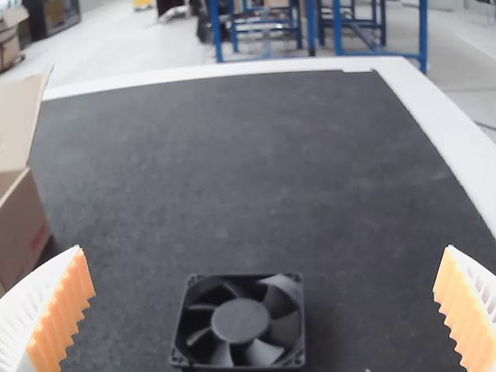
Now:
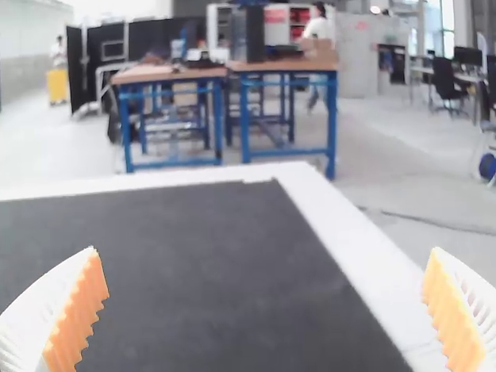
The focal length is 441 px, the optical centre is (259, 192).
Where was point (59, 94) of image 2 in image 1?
[144, 0]
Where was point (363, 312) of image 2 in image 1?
[465, 205]
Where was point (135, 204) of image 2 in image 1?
[229, 89]
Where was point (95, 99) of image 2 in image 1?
[183, 3]
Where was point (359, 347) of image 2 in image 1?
[462, 241]
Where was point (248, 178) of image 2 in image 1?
[347, 68]
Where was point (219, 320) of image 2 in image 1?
[319, 202]
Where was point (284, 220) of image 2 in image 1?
[385, 109]
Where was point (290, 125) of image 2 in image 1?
[382, 30]
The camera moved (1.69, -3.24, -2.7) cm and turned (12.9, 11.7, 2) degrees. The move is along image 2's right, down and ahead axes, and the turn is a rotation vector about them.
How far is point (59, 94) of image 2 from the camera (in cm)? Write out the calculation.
In image 1: (144, 0)
Lens distortion: too large to triangulate
Estimated depth ≈ 717.5 cm
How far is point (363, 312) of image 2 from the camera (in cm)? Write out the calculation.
In image 1: (465, 205)
Lens distortion: too large to triangulate
Estimated depth ≈ 50.4 cm
